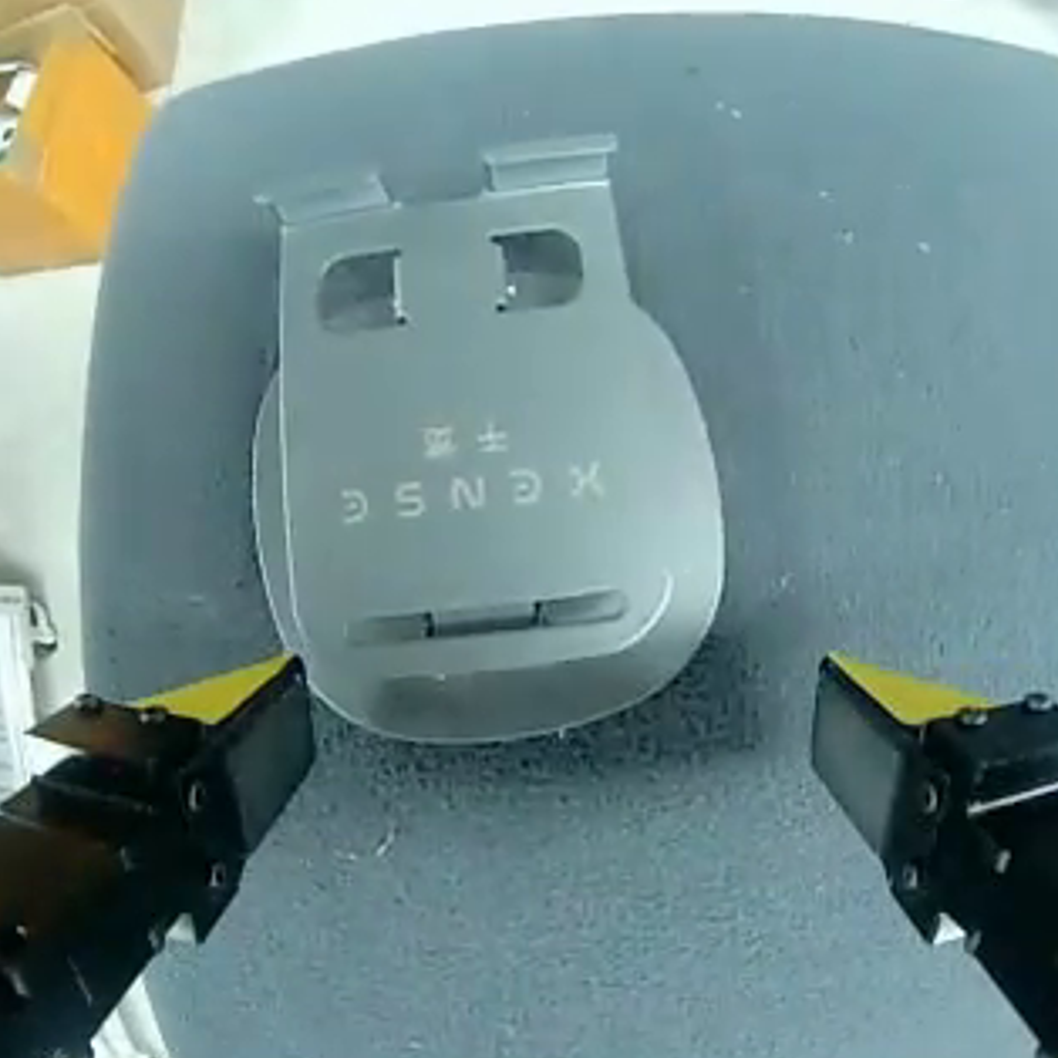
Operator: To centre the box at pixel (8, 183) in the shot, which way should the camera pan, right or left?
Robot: Left
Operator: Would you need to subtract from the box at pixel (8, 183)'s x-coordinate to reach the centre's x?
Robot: No
